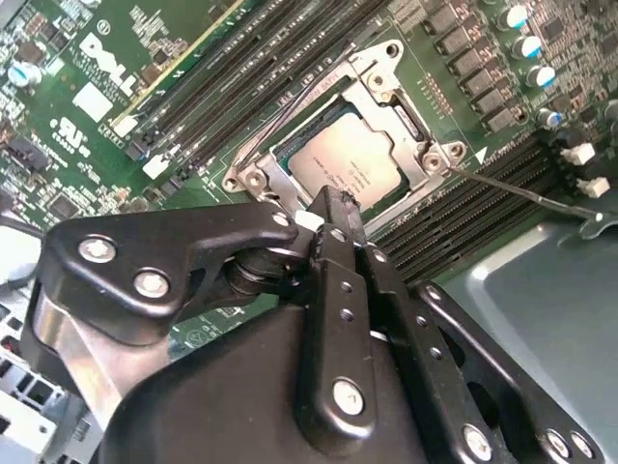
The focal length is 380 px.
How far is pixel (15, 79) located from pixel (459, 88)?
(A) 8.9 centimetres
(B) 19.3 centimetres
(B) 19.3 centimetres
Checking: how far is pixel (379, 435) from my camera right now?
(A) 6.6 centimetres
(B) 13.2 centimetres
(A) 6.6 centimetres
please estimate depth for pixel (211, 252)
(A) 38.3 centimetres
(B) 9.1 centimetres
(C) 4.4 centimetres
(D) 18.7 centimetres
(B) 9.1 centimetres
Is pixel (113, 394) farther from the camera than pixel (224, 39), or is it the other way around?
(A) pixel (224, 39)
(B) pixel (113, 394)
(A) pixel (224, 39)
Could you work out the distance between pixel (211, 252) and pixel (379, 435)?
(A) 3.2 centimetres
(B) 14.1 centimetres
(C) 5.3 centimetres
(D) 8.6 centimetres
(C) 5.3 centimetres
